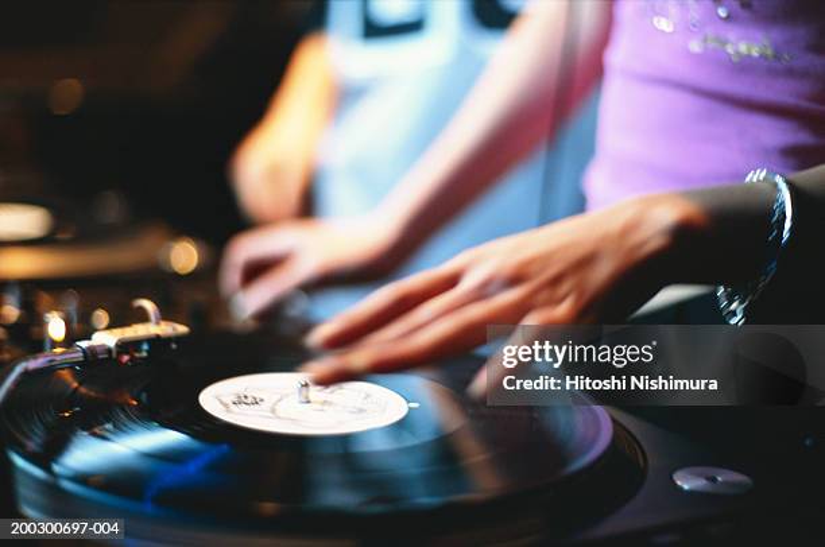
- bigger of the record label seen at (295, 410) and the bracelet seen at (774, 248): the record label
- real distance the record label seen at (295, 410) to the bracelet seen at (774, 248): 23.3 cm
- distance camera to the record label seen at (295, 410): 67.0 cm
